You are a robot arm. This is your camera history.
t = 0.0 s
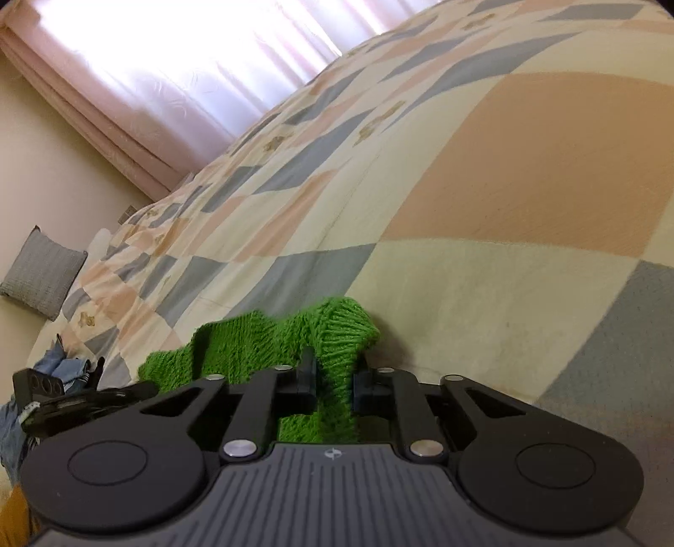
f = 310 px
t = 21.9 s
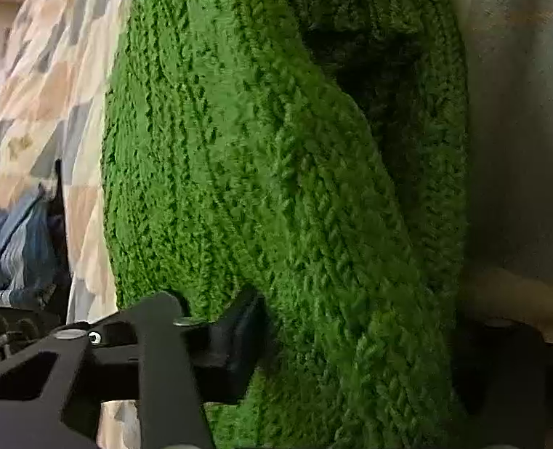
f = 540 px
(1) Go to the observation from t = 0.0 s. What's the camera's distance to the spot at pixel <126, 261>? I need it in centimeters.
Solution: 84.5
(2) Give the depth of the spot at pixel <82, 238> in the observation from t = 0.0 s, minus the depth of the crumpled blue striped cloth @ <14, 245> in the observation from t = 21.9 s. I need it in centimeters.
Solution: 47.2
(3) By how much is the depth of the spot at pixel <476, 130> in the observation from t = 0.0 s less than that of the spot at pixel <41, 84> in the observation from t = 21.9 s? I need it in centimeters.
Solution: 92.2
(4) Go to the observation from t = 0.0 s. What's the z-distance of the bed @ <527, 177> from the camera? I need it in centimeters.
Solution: 11.8
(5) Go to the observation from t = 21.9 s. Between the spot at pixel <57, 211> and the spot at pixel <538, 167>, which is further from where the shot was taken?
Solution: spot at pixel <57, 211>
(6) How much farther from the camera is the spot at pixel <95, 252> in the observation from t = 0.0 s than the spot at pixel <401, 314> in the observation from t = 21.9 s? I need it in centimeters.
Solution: 120.6
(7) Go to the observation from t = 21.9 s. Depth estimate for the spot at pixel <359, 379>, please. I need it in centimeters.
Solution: 9.1
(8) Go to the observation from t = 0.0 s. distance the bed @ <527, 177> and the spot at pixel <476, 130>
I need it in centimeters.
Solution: 4.7
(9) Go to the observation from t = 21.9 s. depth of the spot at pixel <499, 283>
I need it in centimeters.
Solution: 11.1
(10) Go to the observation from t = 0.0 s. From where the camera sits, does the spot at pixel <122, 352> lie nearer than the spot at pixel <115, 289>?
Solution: yes
